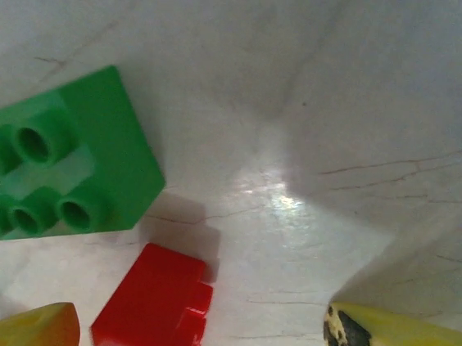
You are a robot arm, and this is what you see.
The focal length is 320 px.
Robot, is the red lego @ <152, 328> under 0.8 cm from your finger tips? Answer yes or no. No.
